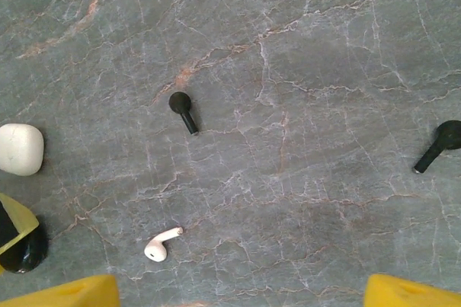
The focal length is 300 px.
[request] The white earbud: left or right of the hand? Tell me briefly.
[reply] Pretty sure it's left.
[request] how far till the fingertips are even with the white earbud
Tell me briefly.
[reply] I'd say 10.3 cm.
